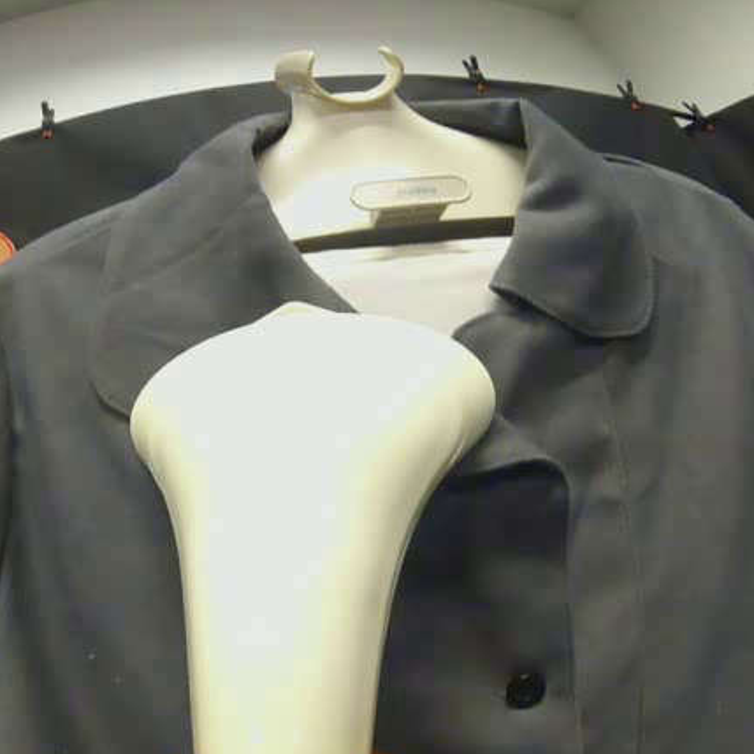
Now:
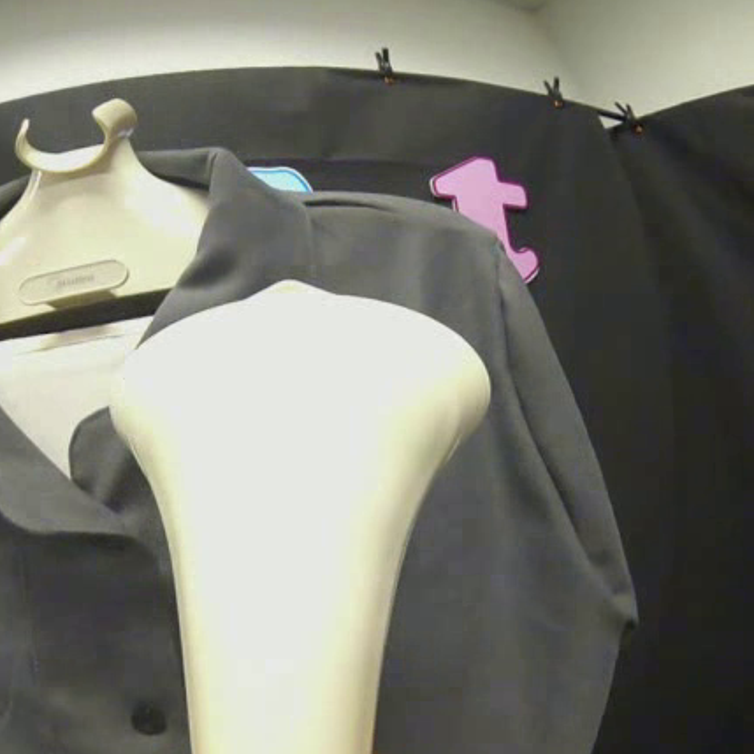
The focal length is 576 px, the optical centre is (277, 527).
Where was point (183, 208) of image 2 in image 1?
[482, 148]
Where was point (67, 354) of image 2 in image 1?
[407, 265]
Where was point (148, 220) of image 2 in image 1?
[460, 148]
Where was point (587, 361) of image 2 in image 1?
hidden
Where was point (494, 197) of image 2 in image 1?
hidden
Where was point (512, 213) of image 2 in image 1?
hidden
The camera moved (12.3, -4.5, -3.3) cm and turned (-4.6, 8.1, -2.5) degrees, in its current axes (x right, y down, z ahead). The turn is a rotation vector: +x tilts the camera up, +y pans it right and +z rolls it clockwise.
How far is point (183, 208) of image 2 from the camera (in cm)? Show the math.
Match in image 1: (482, 148)
Lens distortion: too large to triangulate
Depth by eye ≈ 23.3 cm
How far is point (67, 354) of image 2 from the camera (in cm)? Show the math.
Match in image 1: (407, 265)
Lens distortion: too large to triangulate
Depth by eye ≈ 23.2 cm
